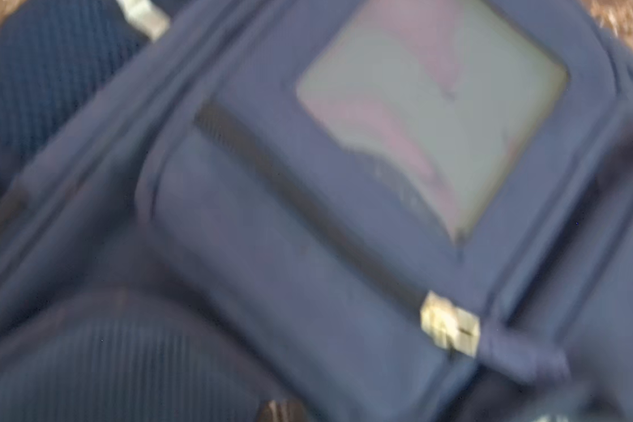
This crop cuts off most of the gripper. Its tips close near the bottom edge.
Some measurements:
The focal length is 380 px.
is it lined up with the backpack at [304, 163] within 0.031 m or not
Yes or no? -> No.
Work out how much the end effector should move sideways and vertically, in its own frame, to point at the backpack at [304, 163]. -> Right 0.008 m, up 0.044 m.
